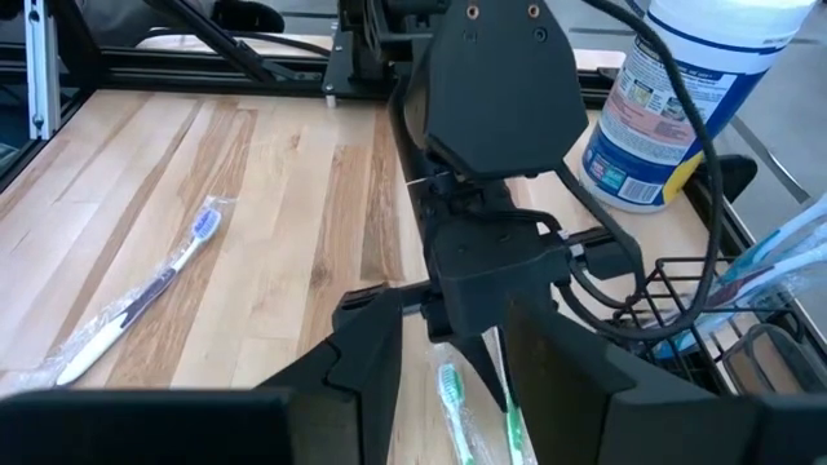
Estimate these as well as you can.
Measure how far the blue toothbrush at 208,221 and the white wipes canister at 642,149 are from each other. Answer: 16.2 inches
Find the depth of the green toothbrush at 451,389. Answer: 12.3 inches
